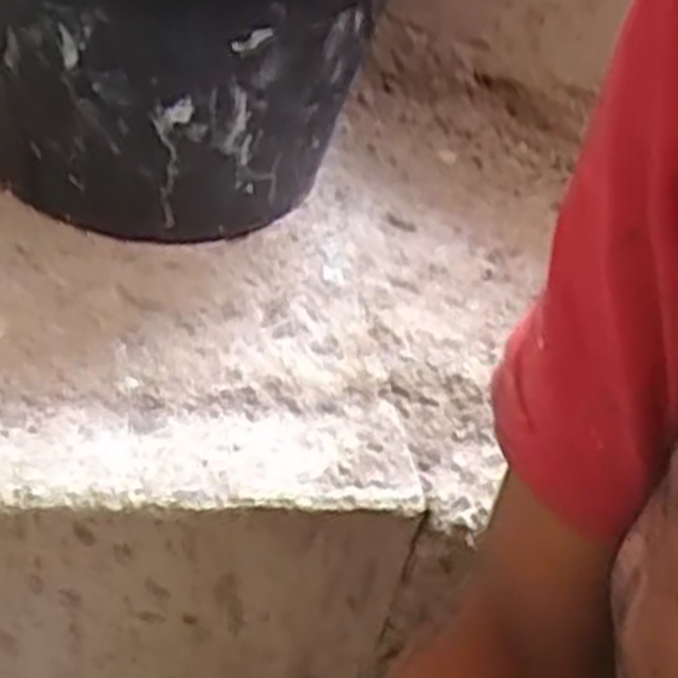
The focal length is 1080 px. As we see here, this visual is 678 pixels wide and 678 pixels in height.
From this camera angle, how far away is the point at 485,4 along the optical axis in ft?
2.304

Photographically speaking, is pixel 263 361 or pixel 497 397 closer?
pixel 497 397

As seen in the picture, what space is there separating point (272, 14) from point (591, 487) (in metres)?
0.275

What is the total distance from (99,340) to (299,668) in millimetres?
190

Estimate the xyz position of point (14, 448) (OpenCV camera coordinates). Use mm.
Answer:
(-143, 48, 465)

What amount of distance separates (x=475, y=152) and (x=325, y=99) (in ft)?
0.583

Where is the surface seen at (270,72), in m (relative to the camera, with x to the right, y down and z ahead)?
(-0.034, -0.131, 0.531)

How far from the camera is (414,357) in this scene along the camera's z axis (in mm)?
551

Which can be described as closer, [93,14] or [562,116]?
[93,14]

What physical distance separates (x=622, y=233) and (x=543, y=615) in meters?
0.144

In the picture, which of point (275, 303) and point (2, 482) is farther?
point (275, 303)

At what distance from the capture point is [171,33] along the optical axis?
490 millimetres

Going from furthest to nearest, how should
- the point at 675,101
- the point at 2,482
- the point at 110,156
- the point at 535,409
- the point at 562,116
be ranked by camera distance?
the point at 562,116 → the point at 110,156 → the point at 2,482 → the point at 535,409 → the point at 675,101

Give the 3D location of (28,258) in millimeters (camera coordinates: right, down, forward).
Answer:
(-168, -43, 573)

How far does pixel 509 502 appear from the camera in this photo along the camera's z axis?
40.1 centimetres

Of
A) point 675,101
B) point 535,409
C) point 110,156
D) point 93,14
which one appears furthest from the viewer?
point 110,156

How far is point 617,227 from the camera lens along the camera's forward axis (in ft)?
0.998

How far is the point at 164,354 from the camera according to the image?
522 millimetres

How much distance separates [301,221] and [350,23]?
0.429ft

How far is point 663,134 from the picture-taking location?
0.279m

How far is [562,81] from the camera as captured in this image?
0.713 meters

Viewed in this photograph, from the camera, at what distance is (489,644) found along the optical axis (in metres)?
0.374

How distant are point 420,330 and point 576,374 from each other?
238 millimetres
